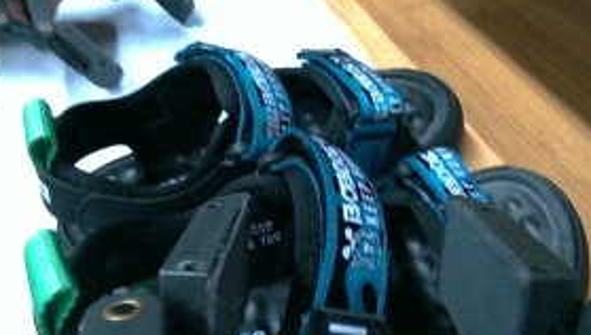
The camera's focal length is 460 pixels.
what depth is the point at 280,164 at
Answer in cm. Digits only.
13.5
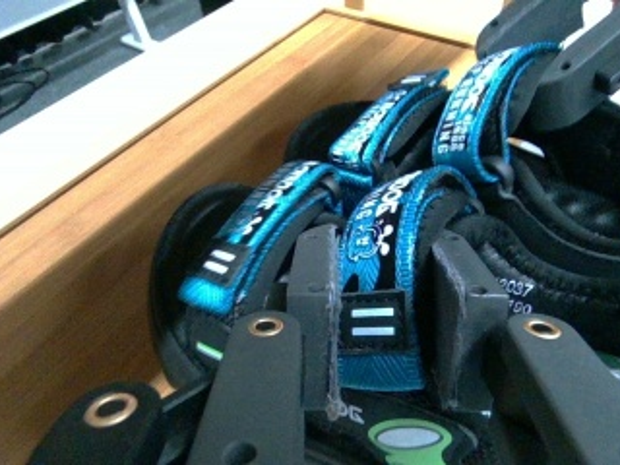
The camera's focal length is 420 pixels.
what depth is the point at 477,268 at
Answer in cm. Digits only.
7.6
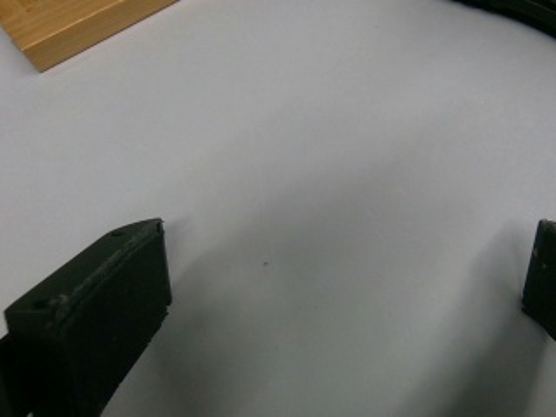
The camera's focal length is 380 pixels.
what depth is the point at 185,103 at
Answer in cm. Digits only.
13.8
